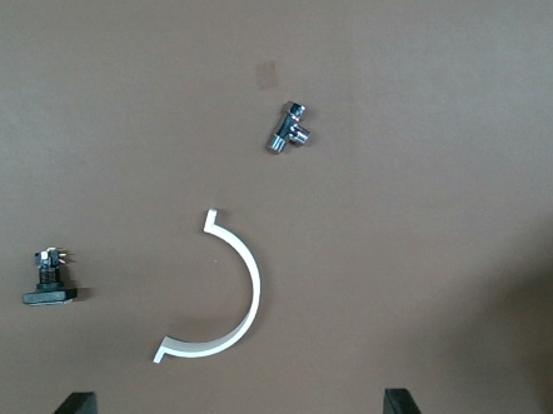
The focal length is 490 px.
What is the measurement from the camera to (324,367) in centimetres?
58.9

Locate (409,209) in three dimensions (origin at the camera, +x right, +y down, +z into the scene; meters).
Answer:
(0.156, 0.003, 0.570)

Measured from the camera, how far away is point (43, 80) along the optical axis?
0.548 metres

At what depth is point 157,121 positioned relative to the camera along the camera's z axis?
555mm

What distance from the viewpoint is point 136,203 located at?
0.564 m

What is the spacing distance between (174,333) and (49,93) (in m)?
0.314

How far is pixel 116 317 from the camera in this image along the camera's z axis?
578mm

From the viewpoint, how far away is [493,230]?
57.4 centimetres

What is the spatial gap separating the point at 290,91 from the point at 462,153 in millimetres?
211

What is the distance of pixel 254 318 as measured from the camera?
1.905 ft

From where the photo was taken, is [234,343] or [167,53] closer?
[167,53]

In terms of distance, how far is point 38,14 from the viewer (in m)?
0.540

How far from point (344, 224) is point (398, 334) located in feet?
0.498

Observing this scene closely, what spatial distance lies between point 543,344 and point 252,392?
1.193 feet

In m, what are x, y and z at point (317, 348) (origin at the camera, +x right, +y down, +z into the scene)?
(0.049, 0.172, 0.586)

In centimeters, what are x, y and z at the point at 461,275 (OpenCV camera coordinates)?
(22.1, 8.3, 58.0)

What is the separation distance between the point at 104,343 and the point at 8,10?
39.7cm

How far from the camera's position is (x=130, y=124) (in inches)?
21.85

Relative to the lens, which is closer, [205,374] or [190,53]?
[190,53]

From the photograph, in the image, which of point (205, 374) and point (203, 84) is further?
point (205, 374)

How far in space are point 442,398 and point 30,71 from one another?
0.624 m
